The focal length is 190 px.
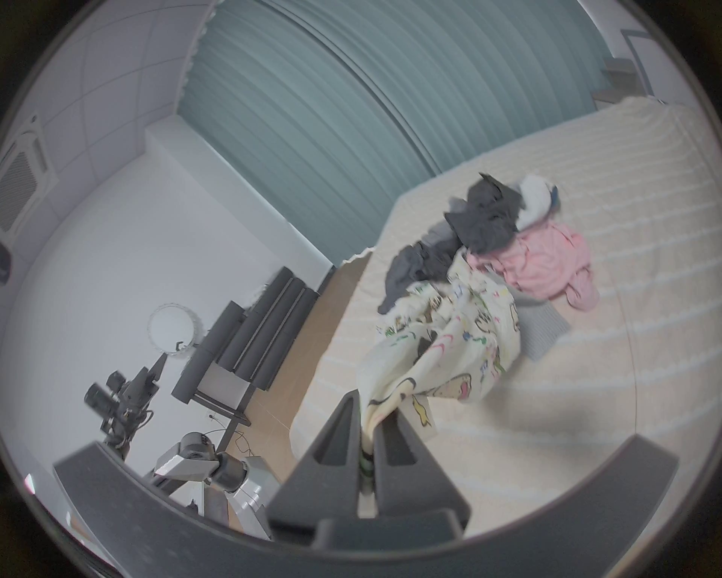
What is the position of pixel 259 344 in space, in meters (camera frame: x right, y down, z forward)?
(-0.957, 0.521, 1.677)

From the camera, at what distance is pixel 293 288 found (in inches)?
82.42

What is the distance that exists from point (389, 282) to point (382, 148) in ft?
4.241

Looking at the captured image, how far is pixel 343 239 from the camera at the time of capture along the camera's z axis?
7.062 feet

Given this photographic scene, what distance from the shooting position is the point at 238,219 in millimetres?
1753

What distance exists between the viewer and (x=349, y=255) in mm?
2321

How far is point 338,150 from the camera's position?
137.4 cm

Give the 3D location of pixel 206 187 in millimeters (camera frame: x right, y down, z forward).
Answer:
(-1587, -1043, 1529)

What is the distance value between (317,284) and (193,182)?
1.810m

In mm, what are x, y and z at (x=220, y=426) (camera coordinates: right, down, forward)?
(-1445, 1409, 1460)

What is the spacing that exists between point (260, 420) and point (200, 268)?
63.97 inches

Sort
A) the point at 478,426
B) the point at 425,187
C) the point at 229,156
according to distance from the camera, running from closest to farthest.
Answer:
the point at 478,426 < the point at 425,187 < the point at 229,156

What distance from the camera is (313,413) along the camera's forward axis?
0.491m

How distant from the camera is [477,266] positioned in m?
0.342

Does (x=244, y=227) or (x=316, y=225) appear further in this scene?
(x=316, y=225)

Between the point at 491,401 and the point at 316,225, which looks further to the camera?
the point at 316,225

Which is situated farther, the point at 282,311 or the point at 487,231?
the point at 282,311

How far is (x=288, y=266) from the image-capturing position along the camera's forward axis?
2.086 metres

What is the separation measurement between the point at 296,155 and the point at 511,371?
2002 millimetres

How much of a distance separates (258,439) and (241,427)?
456 millimetres

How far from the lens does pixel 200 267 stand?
5.525 ft

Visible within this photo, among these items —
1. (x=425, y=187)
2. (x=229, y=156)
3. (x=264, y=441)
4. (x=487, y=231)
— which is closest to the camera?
(x=487, y=231)

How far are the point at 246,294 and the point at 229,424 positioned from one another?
1424 mm
